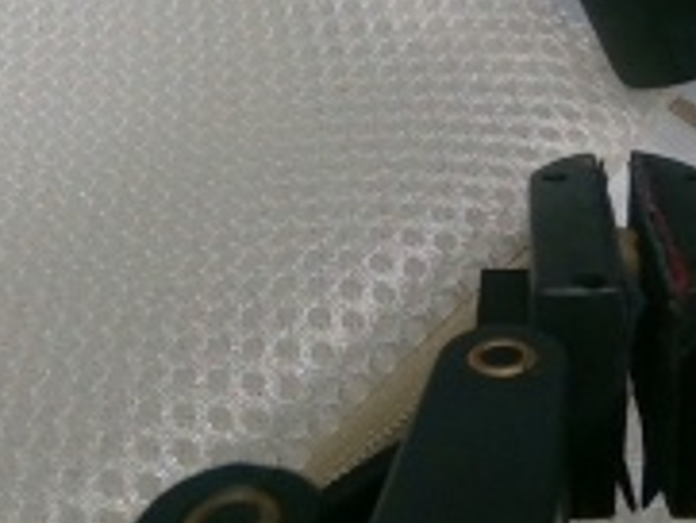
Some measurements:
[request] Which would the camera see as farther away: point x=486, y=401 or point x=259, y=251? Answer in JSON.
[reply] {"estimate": "point x=259, y=251"}
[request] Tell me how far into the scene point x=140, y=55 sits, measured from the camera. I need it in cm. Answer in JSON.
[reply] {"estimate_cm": 15.2}
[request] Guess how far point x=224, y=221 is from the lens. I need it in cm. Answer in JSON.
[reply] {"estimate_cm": 12.4}
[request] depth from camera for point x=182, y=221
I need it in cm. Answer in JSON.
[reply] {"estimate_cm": 12.8}
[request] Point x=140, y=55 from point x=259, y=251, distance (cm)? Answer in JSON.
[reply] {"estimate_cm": 5.5}
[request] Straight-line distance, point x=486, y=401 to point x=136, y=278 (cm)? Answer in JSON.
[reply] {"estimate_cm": 6.9}
